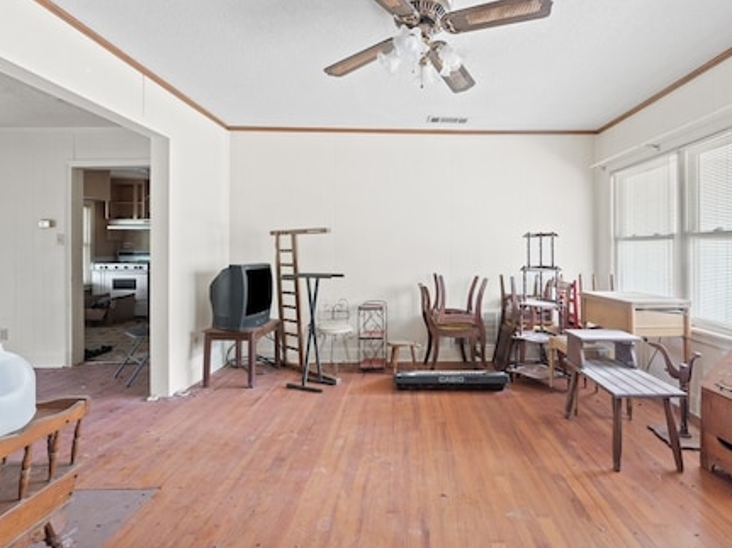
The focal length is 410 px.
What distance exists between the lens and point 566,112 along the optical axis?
3786 mm

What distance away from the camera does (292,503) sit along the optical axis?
2.14 m

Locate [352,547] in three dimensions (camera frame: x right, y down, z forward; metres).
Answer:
(-0.04, 1.14, 1.79)

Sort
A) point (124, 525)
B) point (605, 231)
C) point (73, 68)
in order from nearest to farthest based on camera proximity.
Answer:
1. point (124, 525)
2. point (73, 68)
3. point (605, 231)

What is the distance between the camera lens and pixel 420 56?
2127 mm

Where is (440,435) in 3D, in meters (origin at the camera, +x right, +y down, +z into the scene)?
(0.54, 1.10, 2.80)

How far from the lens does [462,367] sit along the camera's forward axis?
4.44 m

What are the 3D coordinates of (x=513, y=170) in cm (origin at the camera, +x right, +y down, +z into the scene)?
(174, -121, 452)

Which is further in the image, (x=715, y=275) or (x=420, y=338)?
(x=420, y=338)

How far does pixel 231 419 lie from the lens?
3.26m

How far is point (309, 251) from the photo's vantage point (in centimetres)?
485

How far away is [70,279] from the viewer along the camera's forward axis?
188 inches

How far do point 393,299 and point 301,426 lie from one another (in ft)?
6.66

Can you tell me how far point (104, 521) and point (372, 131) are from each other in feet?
12.9

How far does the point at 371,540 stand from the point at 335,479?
547mm

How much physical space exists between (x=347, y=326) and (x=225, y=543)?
2.58 m

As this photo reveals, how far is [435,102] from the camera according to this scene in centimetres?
367

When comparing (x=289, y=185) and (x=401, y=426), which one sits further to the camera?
(x=289, y=185)

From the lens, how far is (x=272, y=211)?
4823 millimetres

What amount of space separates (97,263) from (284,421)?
5650 millimetres

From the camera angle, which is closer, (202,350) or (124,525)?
(124,525)

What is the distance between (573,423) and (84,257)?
533 centimetres

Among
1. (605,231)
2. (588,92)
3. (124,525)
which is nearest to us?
(124,525)
